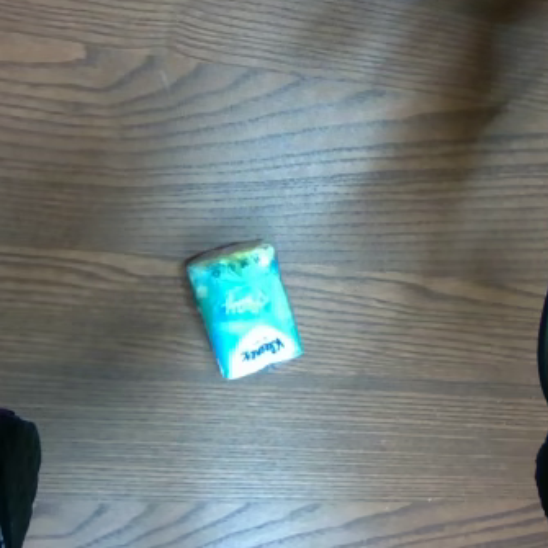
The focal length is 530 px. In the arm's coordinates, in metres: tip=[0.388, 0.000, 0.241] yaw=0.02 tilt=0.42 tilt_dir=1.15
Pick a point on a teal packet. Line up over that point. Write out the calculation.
Teal packet: pixel (236, 278)
Going straight down, the gripper lands at: (212, 285)
Offset right in the image ~ 0.014 m
Offset up in the image ~ 0.005 m
Image right, in the arm's axes = (cos(yaw), sin(yaw)) = (cos(0.02), sin(0.02)) = (1.000, 0.020)
Image up, in the arm's axes = (-sin(yaw), cos(yaw)) = (-0.020, 1.000)
Move = offset right * image right + offset up * image up = 0.014 * (1.000, 0.020) + 0.005 * (-0.020, 1.000) = (0.014, 0.005) m
New position = tip + move = (0.388, 0.000) + (0.014, 0.005) = (0.402, 0.005) m
Distance to move = sqrt(0.014**2 + 0.005**2) = 0.015 m
Lined up already (within 0.02 m)? 0.015 < 0.02, so yes
